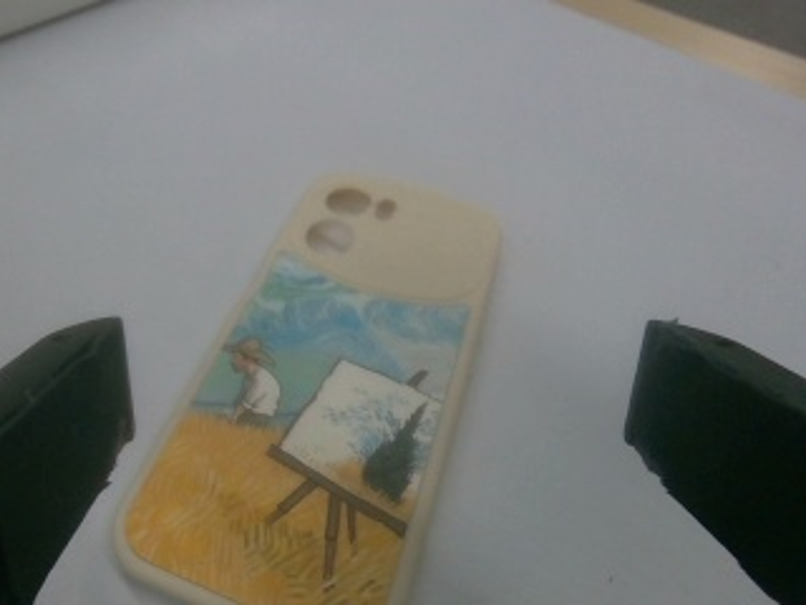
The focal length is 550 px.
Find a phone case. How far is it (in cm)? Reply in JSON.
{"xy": [278, 510], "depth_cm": 14.8}
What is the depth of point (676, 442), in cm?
8.2
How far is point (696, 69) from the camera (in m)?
0.309
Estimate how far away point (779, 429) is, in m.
0.066
